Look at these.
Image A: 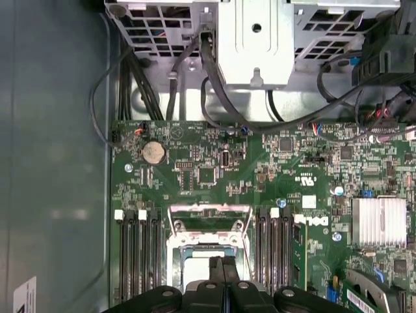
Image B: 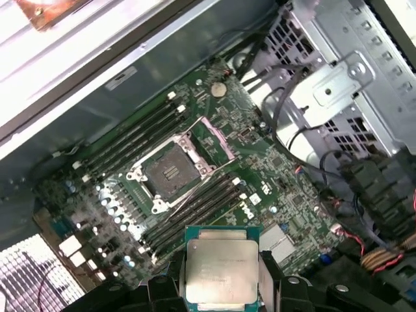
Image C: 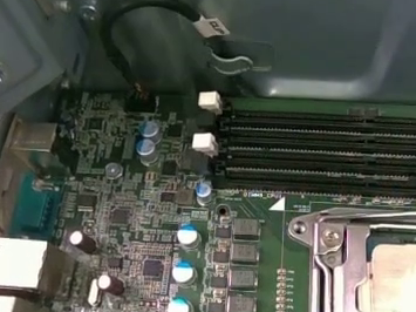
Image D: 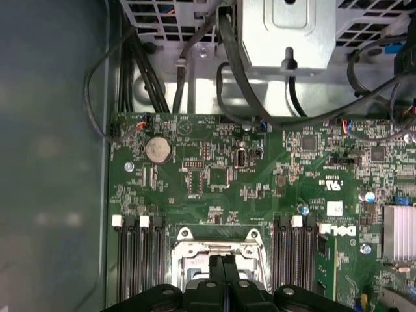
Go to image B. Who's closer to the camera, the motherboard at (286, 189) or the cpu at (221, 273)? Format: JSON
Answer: {"value": "cpu"}
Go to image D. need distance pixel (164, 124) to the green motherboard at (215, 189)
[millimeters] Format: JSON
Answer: {"value_mm": 67}
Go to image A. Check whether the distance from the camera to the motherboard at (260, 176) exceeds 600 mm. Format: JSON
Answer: {"value": false}
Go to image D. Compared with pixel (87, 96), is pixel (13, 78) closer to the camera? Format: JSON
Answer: {"value": true}
